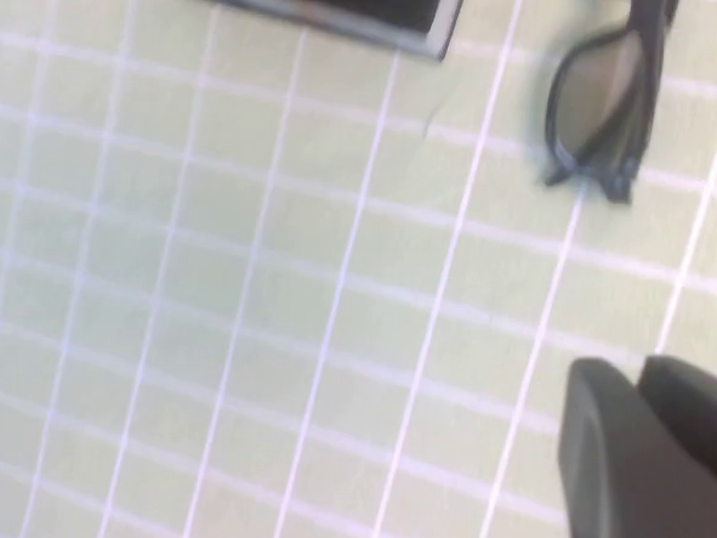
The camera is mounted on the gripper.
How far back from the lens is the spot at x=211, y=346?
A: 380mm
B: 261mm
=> A
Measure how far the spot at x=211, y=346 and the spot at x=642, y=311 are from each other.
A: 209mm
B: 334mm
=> A
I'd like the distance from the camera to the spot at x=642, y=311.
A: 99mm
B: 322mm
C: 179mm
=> B
